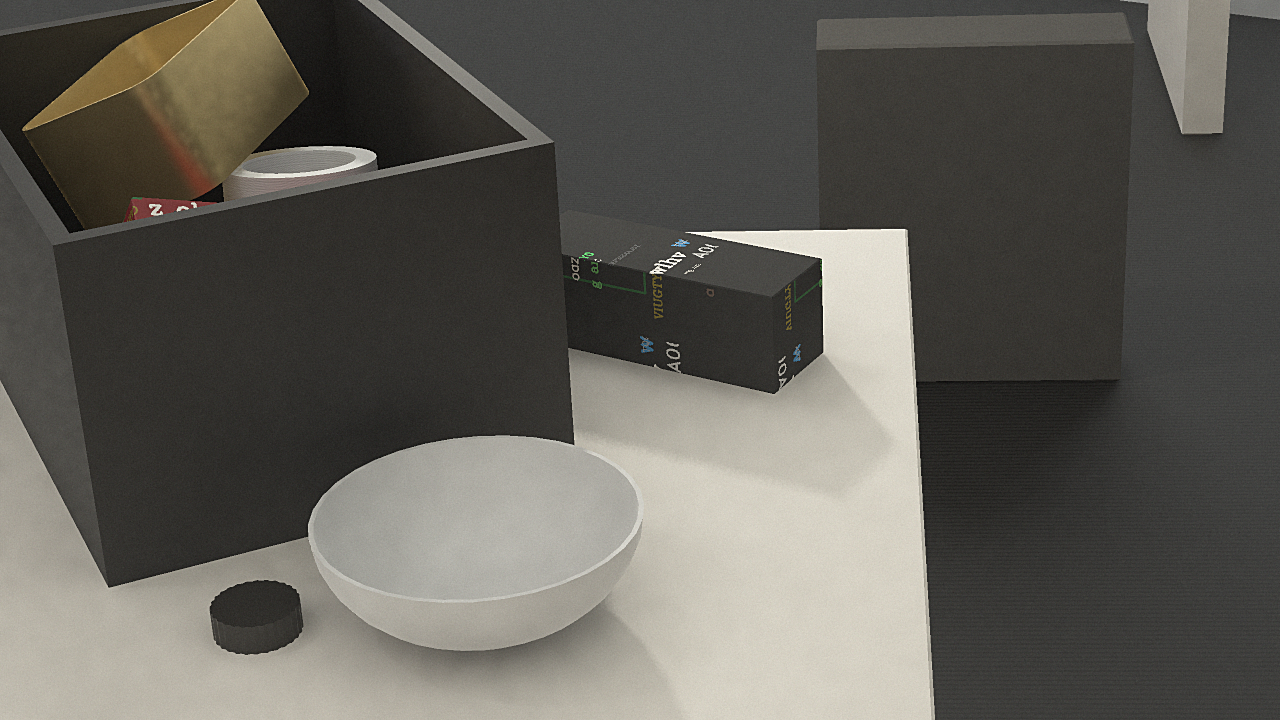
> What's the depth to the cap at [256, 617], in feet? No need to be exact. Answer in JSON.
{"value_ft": 5}
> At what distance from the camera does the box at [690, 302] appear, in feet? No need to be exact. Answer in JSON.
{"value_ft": 5}
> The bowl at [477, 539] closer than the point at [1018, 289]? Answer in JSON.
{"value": true}
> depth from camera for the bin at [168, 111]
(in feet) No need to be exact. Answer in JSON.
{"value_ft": 5}
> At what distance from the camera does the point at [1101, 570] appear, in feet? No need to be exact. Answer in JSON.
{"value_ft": 10}
